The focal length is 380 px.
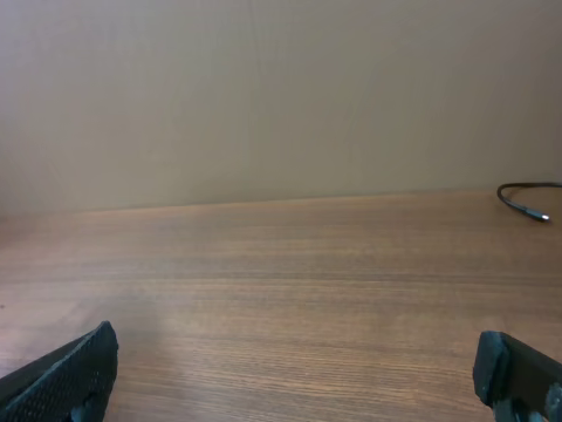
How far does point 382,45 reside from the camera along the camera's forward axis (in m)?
0.521

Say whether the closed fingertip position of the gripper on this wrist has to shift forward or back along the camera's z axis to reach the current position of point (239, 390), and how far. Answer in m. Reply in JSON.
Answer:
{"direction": "forward", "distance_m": 0.225}

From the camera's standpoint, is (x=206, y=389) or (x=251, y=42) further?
(x=251, y=42)

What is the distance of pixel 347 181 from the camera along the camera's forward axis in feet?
2.049

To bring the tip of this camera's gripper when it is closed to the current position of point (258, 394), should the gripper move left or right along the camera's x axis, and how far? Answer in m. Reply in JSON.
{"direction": "left", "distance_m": 0.023}

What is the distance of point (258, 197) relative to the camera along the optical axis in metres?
0.686

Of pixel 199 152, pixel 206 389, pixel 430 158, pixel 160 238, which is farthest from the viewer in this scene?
pixel 199 152

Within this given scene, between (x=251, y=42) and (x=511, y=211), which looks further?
(x=251, y=42)

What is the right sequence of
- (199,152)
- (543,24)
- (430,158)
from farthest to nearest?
(199,152), (430,158), (543,24)

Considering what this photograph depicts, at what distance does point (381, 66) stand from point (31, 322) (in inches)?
22.25

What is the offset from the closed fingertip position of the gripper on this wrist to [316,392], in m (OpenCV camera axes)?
(0.024, 0.110, 0.208)

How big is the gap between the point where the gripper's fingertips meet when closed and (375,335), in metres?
0.273

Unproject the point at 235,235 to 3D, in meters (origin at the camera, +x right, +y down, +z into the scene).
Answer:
(-0.067, 0.036, 0.581)

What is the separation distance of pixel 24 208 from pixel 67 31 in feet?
1.395

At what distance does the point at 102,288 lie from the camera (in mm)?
513

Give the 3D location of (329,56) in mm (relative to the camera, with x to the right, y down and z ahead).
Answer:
(72, -224, 549)

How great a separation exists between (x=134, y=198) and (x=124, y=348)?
427 millimetres

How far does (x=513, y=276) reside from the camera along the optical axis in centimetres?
37.7

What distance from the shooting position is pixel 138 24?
608 mm

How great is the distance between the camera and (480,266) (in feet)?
1.314

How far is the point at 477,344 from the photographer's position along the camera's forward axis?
1.018ft

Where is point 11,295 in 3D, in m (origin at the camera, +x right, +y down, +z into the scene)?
(-0.375, 0.118, 0.547)

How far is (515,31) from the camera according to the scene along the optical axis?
1.536ft

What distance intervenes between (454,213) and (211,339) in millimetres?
358

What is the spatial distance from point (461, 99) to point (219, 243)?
0.405 metres

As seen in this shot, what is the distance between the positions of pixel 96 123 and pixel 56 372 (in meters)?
0.732

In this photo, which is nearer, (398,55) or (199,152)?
(398,55)
